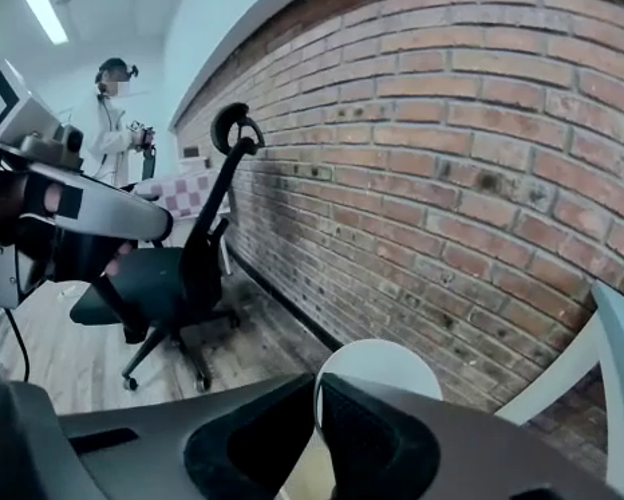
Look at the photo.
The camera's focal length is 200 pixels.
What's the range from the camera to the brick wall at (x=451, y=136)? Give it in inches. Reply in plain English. 13.3 in from the camera.
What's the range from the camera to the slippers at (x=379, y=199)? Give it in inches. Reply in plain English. No slippers in view, so I can't say.
